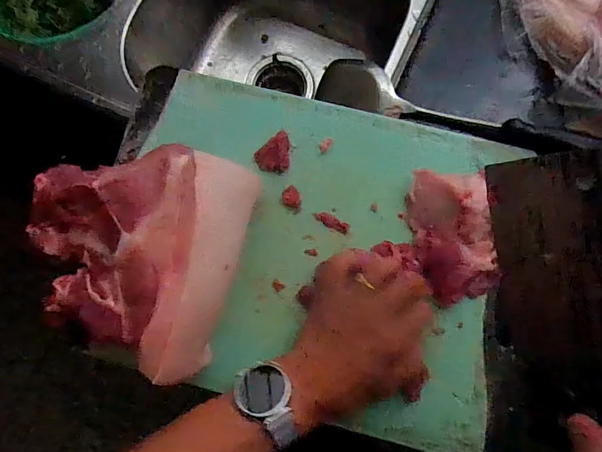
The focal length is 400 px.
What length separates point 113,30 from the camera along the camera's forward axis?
47.0 centimetres

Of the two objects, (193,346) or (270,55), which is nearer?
(193,346)

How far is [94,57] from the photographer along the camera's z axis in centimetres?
46.4

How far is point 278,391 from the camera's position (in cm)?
28.7

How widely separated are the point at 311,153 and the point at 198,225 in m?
0.150

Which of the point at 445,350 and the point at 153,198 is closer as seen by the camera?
the point at 153,198

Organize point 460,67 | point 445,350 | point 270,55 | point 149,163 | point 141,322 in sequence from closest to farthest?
point 141,322, point 149,163, point 445,350, point 460,67, point 270,55

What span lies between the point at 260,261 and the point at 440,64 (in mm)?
286

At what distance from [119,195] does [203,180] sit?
0.226 ft

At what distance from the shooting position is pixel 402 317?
0.319 metres

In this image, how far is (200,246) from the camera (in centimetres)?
29.6

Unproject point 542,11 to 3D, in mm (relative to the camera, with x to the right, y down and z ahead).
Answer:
(236, -210, 388)

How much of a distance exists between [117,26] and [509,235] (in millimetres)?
480

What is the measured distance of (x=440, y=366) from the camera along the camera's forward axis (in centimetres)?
36.6

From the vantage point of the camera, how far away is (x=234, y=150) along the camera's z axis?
396 millimetres

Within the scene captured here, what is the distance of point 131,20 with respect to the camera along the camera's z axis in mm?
475

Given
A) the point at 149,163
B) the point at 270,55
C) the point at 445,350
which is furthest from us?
the point at 270,55

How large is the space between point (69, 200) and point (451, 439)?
384 mm

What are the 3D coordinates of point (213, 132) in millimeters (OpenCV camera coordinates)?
(-89, -95, 401)

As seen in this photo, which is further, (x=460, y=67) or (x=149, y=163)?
(x=460, y=67)

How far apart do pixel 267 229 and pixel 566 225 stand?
0.250 meters

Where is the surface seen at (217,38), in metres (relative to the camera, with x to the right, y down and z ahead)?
(-0.133, -0.299, 0.630)

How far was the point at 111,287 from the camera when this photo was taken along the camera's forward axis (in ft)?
1.013
